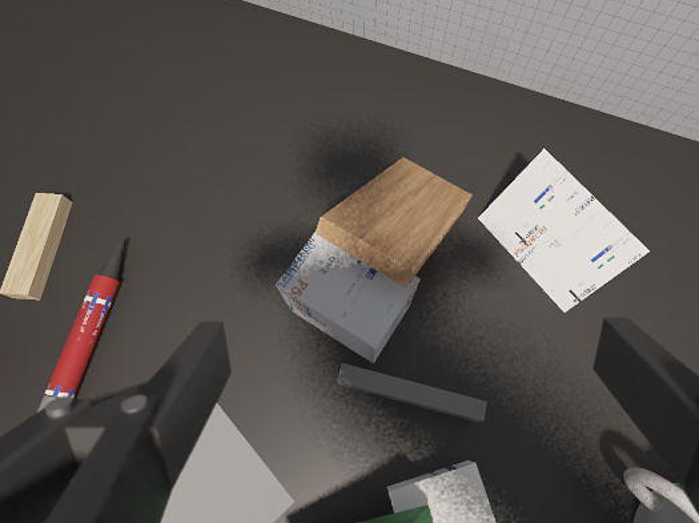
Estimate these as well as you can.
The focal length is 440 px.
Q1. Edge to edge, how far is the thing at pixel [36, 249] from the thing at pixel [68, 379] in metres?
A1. 0.043 m

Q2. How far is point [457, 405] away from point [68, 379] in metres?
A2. 0.288 m

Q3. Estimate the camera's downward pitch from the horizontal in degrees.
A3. 69°

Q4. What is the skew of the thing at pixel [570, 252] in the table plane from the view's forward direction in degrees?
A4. 32°

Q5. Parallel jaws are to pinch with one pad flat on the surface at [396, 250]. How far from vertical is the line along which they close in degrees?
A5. 33°

